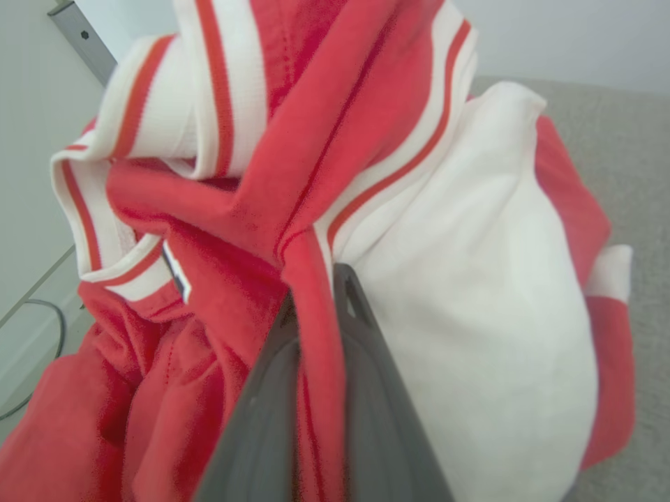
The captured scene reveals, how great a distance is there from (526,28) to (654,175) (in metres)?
0.244

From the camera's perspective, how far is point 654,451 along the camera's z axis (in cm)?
8.9

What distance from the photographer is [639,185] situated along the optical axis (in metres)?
0.146

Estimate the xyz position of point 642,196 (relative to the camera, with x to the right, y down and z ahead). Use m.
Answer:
(0.129, -0.023, 0.142)

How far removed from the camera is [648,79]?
0.998ft

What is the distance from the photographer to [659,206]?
13.9cm

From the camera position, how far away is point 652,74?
301 millimetres

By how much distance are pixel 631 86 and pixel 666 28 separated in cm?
5.0

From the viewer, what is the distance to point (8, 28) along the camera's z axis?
0.401 m

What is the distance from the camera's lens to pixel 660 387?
9.9cm

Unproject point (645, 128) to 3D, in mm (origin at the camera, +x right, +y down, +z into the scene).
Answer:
(164, -65, 178)

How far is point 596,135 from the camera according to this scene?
0.568 ft
